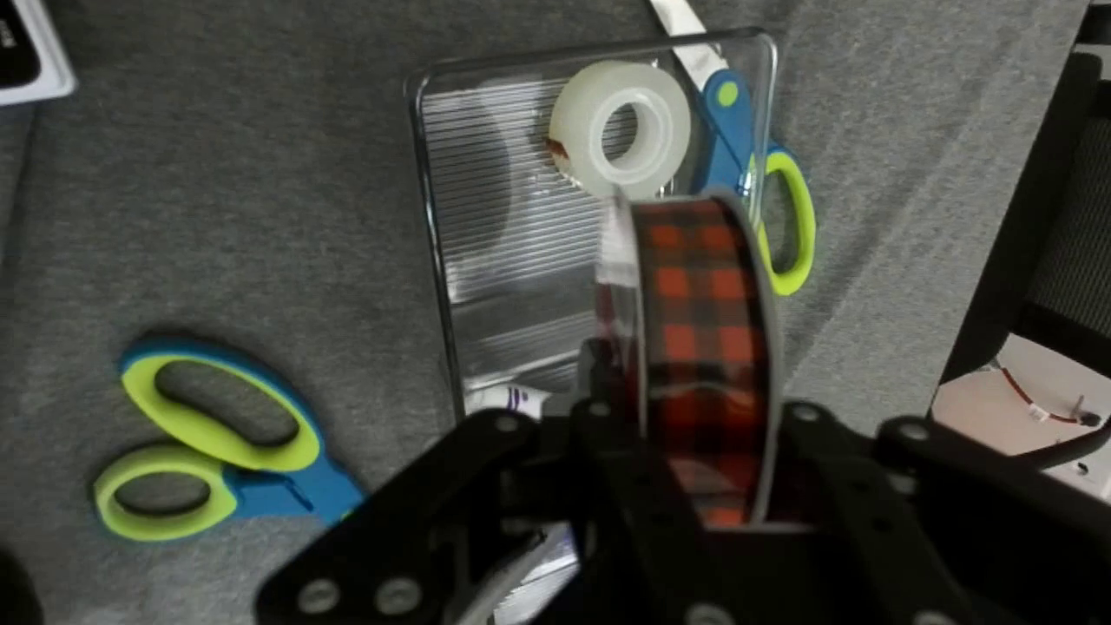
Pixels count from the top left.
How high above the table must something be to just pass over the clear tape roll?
0.9 inches.
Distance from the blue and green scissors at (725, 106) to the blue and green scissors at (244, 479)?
10.1 inches.
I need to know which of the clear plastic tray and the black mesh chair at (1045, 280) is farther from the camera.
The black mesh chair.
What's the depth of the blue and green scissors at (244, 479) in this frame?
10.1 inches.
